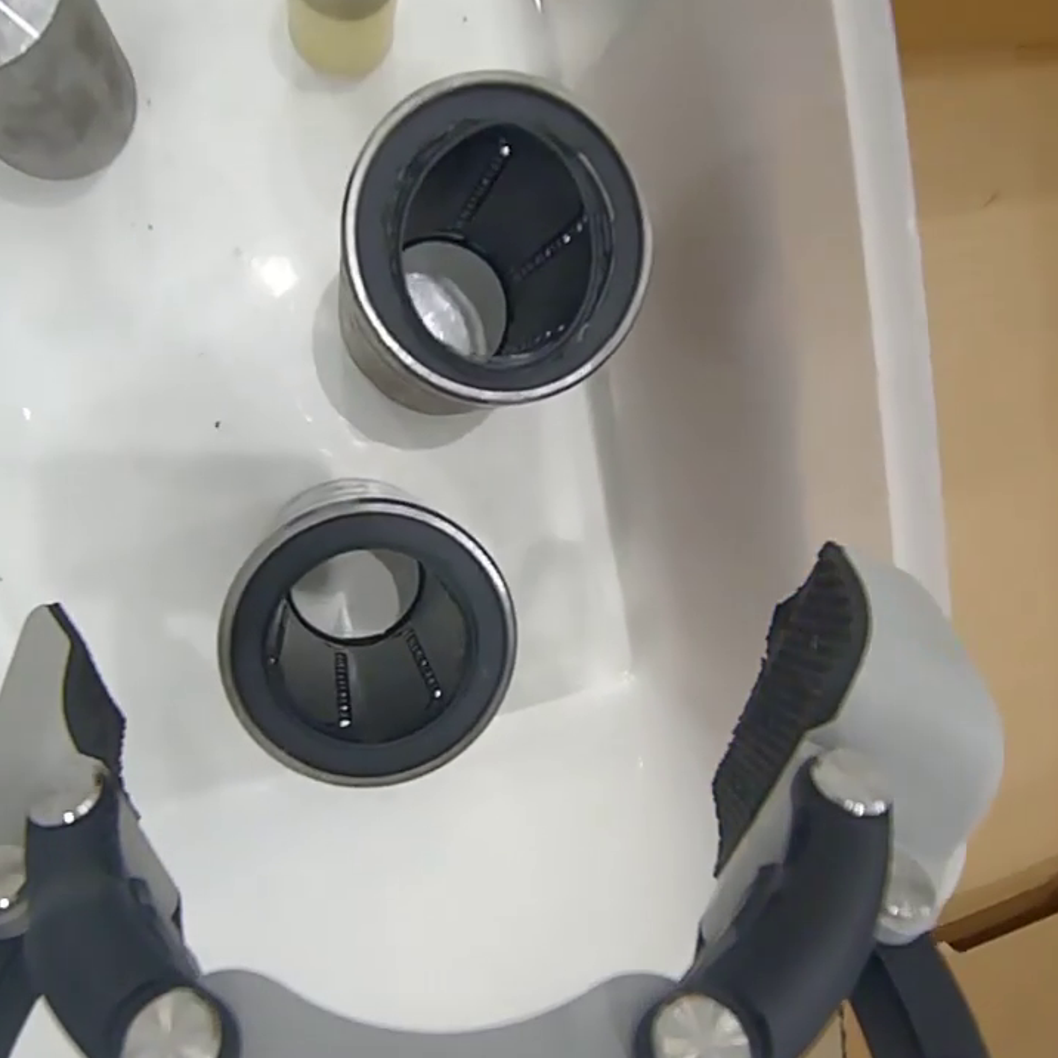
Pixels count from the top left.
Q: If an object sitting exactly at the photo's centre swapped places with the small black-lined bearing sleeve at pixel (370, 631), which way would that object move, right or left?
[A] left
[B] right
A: [A] left
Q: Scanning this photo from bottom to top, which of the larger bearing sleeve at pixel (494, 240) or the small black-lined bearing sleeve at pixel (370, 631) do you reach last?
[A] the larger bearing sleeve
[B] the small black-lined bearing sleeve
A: [A] the larger bearing sleeve
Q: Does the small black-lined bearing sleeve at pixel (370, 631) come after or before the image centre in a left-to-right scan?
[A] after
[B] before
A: [B] before
